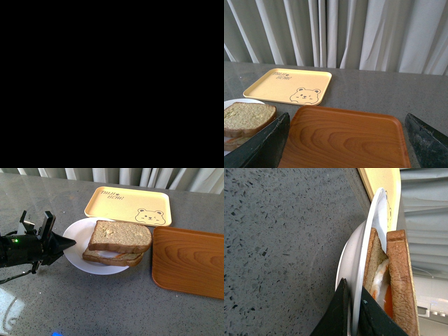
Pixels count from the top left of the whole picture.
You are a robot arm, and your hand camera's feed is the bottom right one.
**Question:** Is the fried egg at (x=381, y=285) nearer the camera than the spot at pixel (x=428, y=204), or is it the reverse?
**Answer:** The fried egg at (x=381, y=285).

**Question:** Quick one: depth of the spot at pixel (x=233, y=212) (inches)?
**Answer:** 3in.

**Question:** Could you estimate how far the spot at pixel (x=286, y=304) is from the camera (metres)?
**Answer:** 0.10m.

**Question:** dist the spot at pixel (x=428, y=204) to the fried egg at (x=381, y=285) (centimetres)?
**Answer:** 56cm.

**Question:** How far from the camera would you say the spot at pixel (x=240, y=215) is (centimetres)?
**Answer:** 7cm.

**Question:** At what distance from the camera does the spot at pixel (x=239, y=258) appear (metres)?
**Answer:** 0.07m.

